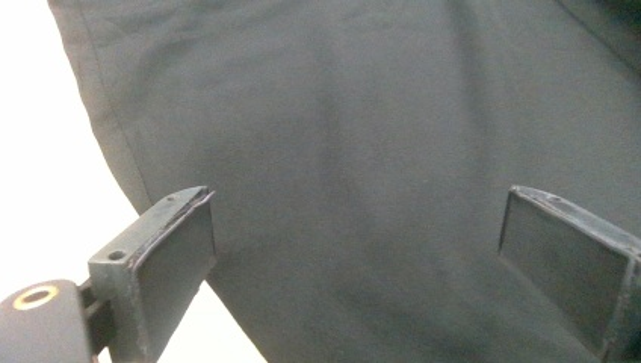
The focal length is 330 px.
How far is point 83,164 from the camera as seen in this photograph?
5.69 inches

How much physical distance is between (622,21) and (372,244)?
21.7 cm

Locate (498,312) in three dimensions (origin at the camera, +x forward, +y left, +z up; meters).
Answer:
(0.125, -0.069, -0.051)

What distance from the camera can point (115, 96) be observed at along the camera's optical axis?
16.1 centimetres

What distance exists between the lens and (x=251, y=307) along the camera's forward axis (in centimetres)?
11.9

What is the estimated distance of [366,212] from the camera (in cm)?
14.3

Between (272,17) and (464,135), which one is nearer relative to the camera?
(464,135)

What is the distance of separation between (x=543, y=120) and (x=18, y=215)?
0.24m

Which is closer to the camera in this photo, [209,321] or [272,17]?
[209,321]

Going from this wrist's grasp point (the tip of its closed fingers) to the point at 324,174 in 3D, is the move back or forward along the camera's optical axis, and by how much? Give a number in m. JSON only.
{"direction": "forward", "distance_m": 0.036}

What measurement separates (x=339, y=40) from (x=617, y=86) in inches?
5.99

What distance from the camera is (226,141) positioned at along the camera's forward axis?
15.0 cm

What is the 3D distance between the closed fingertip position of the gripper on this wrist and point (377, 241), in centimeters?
3.4

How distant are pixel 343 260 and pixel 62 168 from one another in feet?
0.43

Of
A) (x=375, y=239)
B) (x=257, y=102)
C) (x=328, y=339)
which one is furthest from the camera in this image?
(x=257, y=102)

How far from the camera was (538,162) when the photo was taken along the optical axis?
0.506 feet

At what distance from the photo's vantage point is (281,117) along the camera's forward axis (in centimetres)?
15.9

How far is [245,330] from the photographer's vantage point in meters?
0.12

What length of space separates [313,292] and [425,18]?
0.570 ft

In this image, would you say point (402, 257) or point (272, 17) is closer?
point (402, 257)

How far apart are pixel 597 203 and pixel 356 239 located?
0.11 meters

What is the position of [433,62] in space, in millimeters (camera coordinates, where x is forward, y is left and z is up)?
(181, -63, 66)

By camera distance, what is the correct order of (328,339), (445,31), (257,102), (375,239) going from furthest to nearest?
(445,31)
(257,102)
(375,239)
(328,339)

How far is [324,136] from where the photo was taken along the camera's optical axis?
15.7 centimetres

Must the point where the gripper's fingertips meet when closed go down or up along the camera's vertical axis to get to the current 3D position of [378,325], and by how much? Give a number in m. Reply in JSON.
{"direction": "down", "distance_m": 0.047}

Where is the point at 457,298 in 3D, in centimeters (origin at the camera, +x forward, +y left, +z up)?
(12.8, -5.4, -4.6)

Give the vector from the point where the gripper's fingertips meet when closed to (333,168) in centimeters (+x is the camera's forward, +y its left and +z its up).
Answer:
(3.8, 0.4, 1.2)
